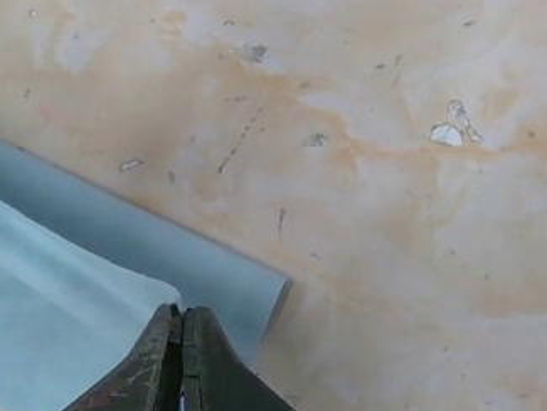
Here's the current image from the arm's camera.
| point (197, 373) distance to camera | 10.3 cm |
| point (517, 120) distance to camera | 17.5 cm |
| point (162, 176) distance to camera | 18.3 cm |
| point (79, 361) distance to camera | 17.4 cm |
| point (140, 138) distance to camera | 18.6 cm |
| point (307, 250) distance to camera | 17.4 cm |
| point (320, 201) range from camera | 17.6 cm |
